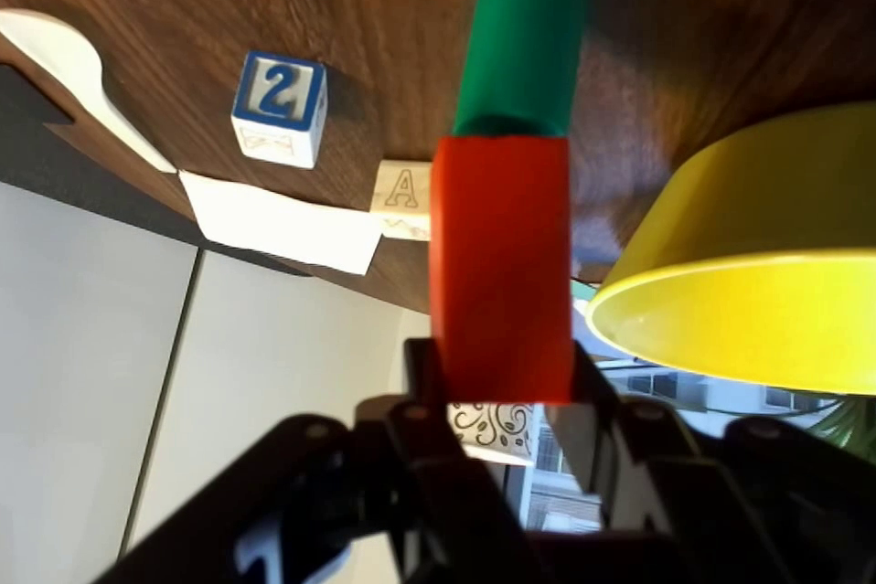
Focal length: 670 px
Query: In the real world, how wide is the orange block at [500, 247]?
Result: Approximately 0.03 meters
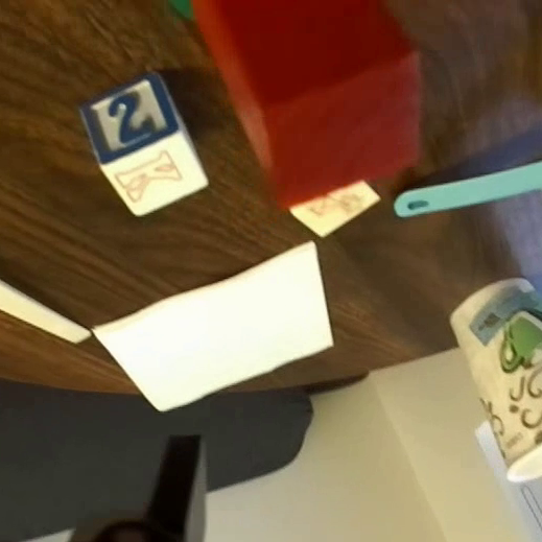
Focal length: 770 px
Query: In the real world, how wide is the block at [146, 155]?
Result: Approximately 0.03 meters
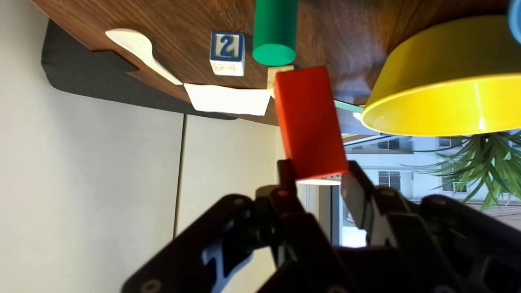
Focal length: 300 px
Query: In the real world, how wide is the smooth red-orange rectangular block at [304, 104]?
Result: Approximately 0.03 meters
